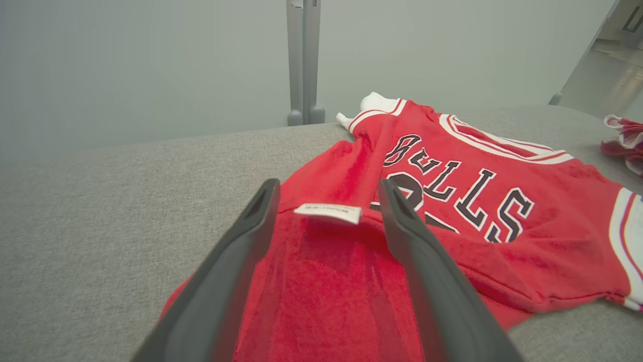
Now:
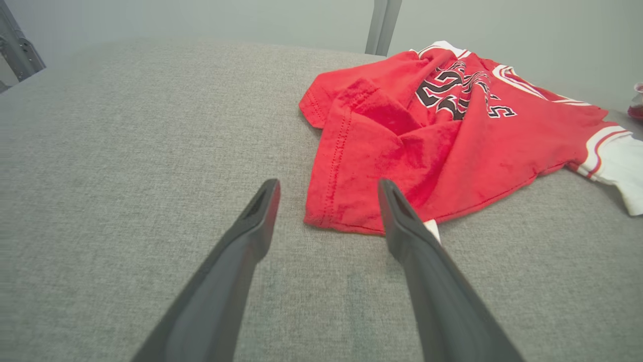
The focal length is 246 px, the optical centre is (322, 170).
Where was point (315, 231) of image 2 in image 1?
out of view
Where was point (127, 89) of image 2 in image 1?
out of view
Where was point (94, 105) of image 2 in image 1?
out of view
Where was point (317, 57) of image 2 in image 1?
[205, 173]
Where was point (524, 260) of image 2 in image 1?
out of view
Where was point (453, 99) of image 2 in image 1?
hidden
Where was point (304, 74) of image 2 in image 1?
[174, 232]
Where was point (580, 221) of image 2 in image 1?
out of view
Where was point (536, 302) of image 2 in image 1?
out of view
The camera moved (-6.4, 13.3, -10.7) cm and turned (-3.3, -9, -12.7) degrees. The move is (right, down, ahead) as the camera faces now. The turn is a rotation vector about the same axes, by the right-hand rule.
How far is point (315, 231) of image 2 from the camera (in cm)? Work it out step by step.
In image 1: out of view, so can't triangulate
Estimated depth ≈ 15.9 cm
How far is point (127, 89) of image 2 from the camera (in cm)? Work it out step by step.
In image 1: out of view, so can't triangulate
Estimated depth ≈ 24.6 cm
